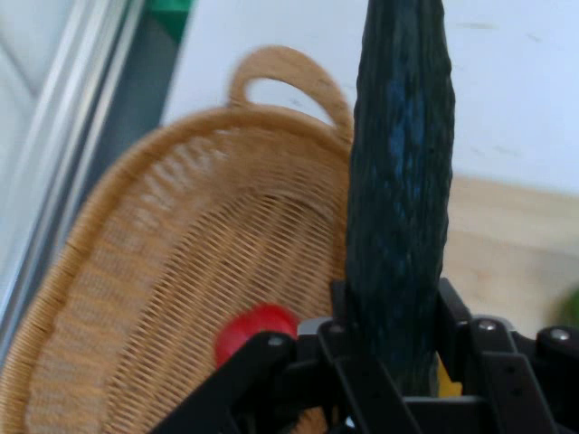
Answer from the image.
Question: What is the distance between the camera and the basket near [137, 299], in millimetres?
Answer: 455 mm.

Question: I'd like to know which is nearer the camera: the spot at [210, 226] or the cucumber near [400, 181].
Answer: The cucumber near [400, 181].

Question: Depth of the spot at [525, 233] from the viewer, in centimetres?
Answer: 41.5 cm.

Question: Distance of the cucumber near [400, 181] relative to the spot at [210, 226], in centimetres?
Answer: 33.5 cm.

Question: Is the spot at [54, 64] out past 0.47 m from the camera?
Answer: Yes.

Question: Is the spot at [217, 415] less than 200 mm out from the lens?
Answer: Yes.

